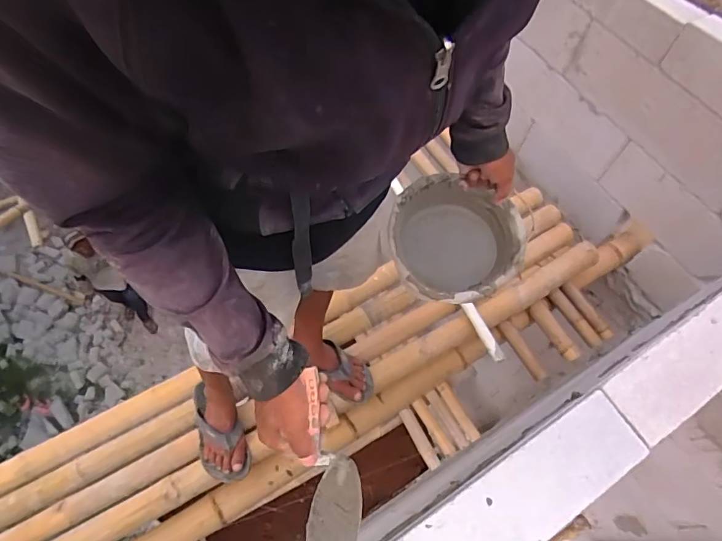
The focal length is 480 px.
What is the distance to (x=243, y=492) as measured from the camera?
118.7cm

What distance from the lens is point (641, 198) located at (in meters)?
1.455

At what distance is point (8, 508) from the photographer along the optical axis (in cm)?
104.6

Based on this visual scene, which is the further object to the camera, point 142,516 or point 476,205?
point 142,516

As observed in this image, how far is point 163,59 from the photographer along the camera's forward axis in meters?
0.207

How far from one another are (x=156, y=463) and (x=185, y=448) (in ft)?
0.227

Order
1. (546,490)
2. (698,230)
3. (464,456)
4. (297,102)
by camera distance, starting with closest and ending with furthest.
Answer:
(297,102)
(546,490)
(698,230)
(464,456)

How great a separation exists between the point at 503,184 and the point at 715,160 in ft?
2.977

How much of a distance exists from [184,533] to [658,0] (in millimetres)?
1751

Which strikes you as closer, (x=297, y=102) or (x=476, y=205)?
(x=297, y=102)

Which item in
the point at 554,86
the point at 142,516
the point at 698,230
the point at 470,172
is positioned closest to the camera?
the point at 470,172

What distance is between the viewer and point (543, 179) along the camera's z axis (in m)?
1.643

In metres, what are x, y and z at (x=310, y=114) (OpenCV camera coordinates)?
(-0.028, -0.087, 0.267)

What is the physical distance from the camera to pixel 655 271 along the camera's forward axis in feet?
4.999

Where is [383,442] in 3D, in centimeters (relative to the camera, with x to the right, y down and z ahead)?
(13.0, 99.9, 278.5)

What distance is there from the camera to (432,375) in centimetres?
140.4

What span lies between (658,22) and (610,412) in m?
1.060

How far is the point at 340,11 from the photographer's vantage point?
0.218 metres

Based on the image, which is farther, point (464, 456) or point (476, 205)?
point (464, 456)

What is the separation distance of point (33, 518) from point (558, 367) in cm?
194.2

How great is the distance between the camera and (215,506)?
1184 millimetres

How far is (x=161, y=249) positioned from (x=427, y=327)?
0.995m

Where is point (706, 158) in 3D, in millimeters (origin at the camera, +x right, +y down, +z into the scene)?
(897, -292, 1246)
